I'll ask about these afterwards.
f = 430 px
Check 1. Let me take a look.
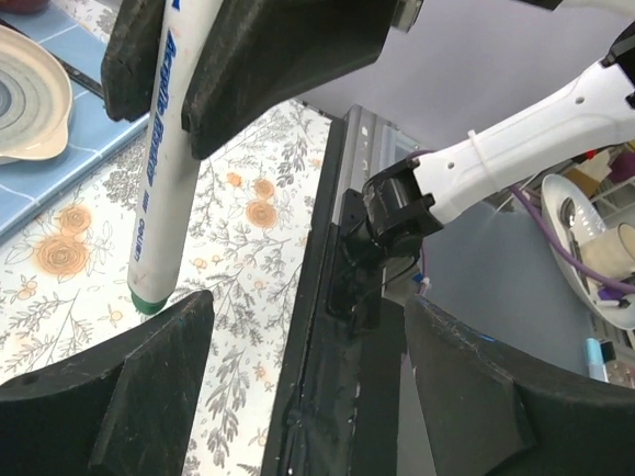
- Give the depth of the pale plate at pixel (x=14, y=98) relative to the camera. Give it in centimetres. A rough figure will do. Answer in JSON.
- {"value_cm": 44}
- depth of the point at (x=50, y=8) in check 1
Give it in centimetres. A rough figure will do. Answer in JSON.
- {"value_cm": 54}
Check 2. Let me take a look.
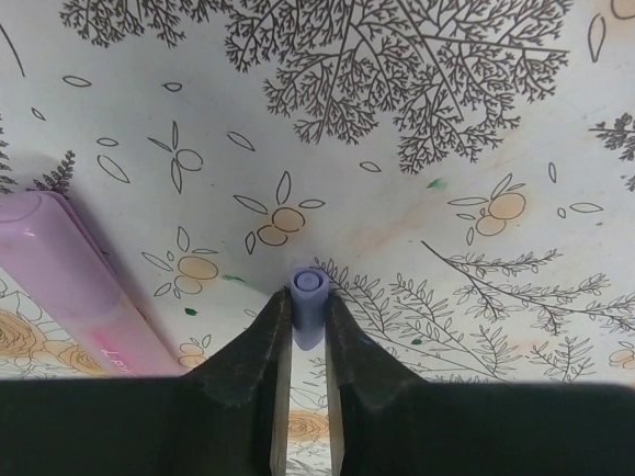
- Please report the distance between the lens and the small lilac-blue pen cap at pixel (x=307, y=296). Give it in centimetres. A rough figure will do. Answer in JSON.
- {"value_cm": 13}
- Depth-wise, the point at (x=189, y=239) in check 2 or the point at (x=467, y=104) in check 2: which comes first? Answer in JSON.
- {"value": "point at (x=467, y=104) in check 2"}
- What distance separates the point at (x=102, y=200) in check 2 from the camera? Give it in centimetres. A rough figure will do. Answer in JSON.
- {"value_cm": 12}
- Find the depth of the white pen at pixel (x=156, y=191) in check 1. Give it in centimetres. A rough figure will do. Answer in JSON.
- {"value_cm": 10}
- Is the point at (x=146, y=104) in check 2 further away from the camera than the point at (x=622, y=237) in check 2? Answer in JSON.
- {"value": false}
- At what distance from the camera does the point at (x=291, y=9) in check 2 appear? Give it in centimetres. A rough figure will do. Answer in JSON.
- {"value_cm": 8}
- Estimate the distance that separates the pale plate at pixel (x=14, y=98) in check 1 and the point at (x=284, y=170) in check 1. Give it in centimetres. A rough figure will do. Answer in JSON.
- {"value_cm": 31}
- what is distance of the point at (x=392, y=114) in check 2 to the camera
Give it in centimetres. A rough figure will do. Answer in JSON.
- {"value_cm": 10}
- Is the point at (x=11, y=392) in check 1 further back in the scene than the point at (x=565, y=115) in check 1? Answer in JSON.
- {"value": false}
